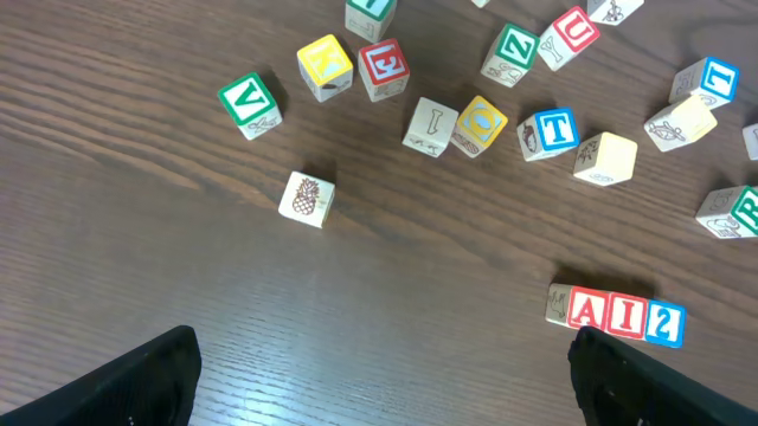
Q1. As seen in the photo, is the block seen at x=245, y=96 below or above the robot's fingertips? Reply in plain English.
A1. The block seen at x=245, y=96 appears above the robot's fingertips in the photo.

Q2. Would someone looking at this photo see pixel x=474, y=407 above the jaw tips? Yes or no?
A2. No.

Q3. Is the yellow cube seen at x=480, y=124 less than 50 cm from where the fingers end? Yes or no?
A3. Yes.

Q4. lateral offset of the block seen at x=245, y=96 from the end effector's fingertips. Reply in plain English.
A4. About 9.2 cm to the left, I think.

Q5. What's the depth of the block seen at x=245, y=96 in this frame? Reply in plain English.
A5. Looks like 26.0 cm.

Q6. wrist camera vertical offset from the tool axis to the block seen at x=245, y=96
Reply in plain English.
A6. Estimate: 2.9 cm up.

